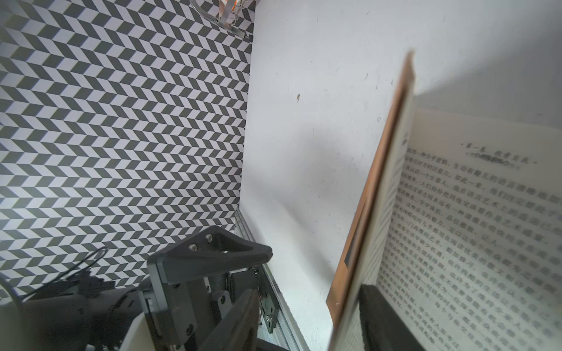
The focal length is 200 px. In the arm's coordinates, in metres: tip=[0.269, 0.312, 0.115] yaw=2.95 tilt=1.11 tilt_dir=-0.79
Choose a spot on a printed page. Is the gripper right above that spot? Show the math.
Printed page: pixel (471, 228)
Going straight down, the gripper lands at: (291, 293)
Error right in the image ≈ 0.036 m
Error up in the image ≈ 0.027 m
Image right, in the arm's axes = (cos(yaw), sin(yaw)) = (cos(2.95), sin(2.95)) = (-0.982, 0.190)
Image up, in the arm's axes = (-sin(yaw), cos(yaw)) = (-0.190, -0.982)
Move = error right · image right + error up · image up = 0.036 · (-0.982, 0.190) + 0.027 · (-0.190, -0.982) = (-0.040, -0.020) m
Goal = tip + move = (0.269, 0.312) + (-0.040, -0.020) = (0.229, 0.292) m
Distance to move = √((-0.040)² + (-0.020)²) = 0.045 m
Lined up (within 0.02 m)? 0.045 ≥ 0.02, so no
